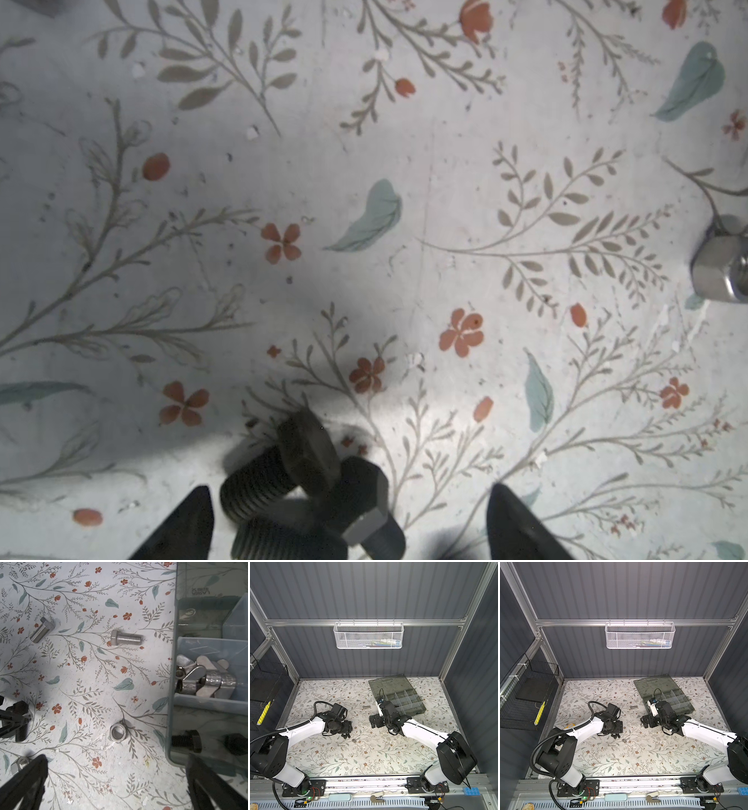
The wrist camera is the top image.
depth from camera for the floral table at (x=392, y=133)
0.118 m.
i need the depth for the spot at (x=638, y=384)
0.159 m.
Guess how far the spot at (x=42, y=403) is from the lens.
0.098 m.
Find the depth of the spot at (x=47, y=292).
0.095 m.
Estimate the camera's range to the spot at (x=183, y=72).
0.099 m.
